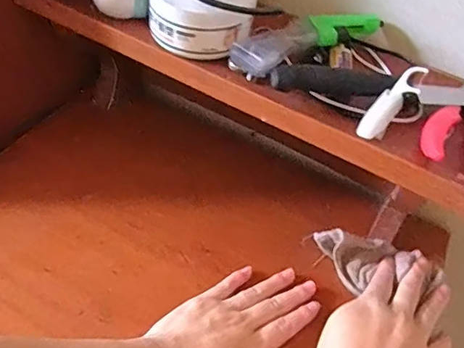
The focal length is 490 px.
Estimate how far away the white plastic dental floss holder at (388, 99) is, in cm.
38.6
